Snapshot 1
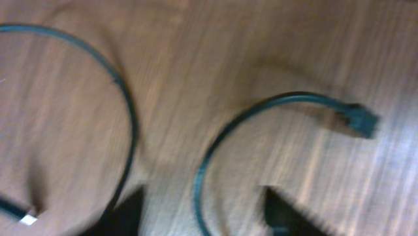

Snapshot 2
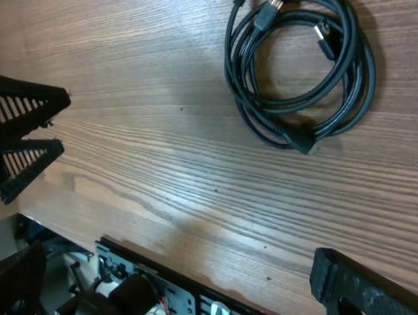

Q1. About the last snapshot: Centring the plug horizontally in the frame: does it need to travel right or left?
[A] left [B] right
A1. A

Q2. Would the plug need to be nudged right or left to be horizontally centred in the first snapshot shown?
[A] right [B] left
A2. B

